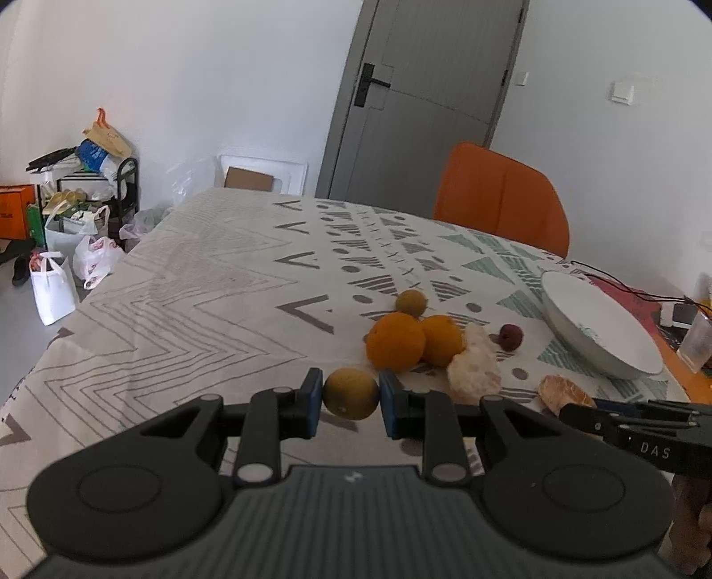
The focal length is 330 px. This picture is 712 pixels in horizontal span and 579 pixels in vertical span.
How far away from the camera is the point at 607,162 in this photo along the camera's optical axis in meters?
0.880

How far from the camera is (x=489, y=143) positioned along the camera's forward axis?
63.75 inches

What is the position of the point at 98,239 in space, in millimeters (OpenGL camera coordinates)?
(-1080, 245, -1075)

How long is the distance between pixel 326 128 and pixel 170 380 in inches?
62.62

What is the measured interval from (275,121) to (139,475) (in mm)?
1681

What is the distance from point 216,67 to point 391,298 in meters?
1.594

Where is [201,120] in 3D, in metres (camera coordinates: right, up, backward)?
(-0.759, 0.879, -1.344)

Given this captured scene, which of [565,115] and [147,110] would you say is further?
[147,110]

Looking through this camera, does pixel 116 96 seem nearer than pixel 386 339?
No

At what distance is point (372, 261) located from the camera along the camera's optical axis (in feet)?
1.176

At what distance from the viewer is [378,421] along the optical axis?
18.9 cm

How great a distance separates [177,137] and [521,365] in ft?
5.720

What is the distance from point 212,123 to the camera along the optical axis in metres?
1.365

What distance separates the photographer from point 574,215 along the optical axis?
1.070 m

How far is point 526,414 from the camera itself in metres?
0.082

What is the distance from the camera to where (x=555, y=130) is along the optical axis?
3.735 ft

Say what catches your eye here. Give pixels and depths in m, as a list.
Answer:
- smaller greenish-brown round fruit [412,302]: 0.279 m
- patterned tablecloth [199,302]: 0.232 m
- grey door [427,98]: 1.457 m
- small yellow-green citrus fruit [350,392]: 0.129 m

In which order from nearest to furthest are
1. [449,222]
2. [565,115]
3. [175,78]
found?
[449,222], [565,115], [175,78]
